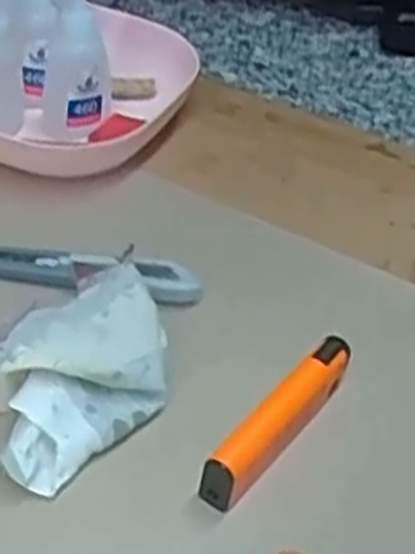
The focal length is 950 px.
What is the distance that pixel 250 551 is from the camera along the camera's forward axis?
31.8 cm

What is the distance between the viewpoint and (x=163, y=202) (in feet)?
1.50

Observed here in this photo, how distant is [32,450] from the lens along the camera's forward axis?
0.32 meters

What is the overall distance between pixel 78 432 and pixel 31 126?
222 millimetres

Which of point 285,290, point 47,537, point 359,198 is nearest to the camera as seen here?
point 47,537

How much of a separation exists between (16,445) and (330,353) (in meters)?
0.12

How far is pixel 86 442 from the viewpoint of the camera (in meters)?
0.33

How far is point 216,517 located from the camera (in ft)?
1.05

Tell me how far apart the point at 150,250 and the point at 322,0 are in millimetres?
279

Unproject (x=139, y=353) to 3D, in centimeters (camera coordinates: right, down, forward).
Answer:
(-2.5, 2.8, 34.6)

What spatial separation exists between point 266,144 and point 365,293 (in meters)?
0.12

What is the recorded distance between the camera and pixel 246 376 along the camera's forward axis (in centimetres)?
45.2

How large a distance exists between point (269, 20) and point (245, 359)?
0.28m

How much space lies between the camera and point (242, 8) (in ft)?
2.13

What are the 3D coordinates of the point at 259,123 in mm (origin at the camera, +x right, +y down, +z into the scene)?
(27, -81, 525)

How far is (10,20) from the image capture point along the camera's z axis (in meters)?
0.46

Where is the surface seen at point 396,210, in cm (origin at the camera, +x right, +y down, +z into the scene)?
(9.0, -3.1, 47.6)

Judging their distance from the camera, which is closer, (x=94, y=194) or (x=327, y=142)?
(x=94, y=194)

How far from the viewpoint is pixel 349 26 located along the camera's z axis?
0.63 m

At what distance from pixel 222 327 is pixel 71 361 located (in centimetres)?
12.9

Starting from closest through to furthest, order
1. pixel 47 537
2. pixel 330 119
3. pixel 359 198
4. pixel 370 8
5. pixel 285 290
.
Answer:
pixel 47 537 → pixel 285 290 → pixel 359 198 → pixel 330 119 → pixel 370 8

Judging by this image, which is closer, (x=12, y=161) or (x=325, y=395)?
(x=325, y=395)
